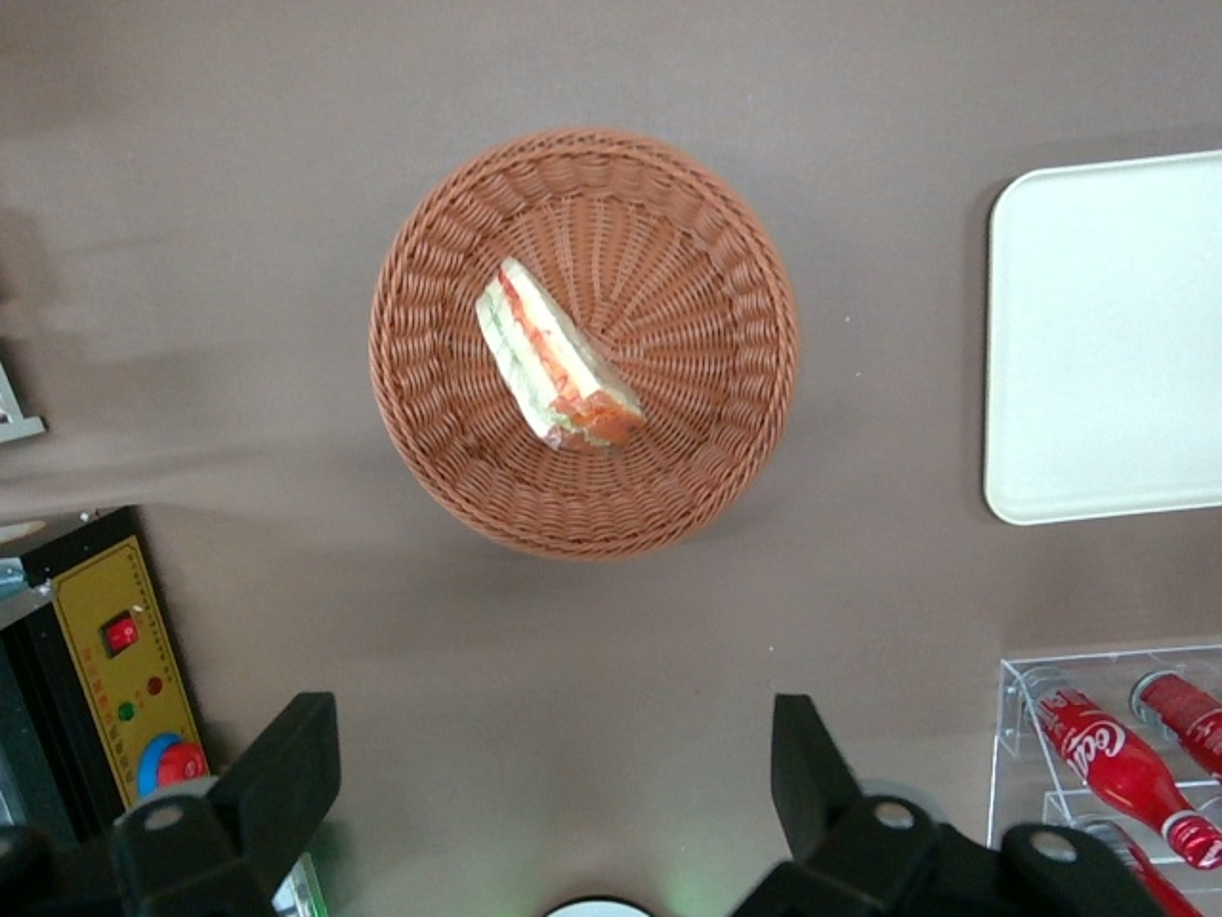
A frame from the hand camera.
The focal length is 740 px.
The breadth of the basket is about 29 centimeters.
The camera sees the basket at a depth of 54 centimeters.
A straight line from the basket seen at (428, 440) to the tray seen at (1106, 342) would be 51 centimeters long.
